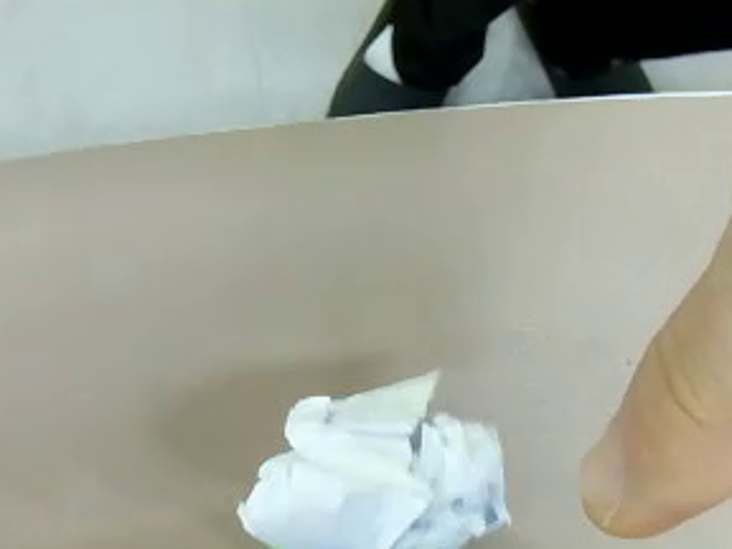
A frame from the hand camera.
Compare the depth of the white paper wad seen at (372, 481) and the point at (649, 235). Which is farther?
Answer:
the point at (649, 235)
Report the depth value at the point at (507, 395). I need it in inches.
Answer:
6.6 in
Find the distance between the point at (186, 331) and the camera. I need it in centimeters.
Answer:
16.2 cm
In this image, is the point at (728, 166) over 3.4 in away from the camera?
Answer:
yes
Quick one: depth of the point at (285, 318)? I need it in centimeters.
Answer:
16.4 cm
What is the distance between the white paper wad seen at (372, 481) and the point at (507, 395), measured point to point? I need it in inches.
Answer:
1.9 in
